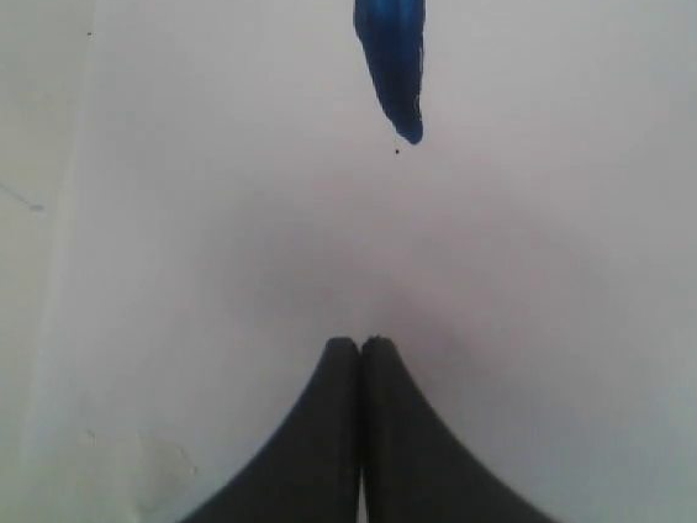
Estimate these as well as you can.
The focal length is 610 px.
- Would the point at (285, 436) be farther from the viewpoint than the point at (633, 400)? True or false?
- false
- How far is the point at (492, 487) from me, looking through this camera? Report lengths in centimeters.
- Roughly 7.2 centimeters from the viewpoint.
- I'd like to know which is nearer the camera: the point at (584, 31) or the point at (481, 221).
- The point at (481, 221) sits closer.
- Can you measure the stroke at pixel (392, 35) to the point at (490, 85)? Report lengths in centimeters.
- Roughly 3.0 centimeters.
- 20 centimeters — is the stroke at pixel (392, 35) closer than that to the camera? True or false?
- true
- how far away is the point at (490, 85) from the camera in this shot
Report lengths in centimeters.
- Around 16.3 centimeters.
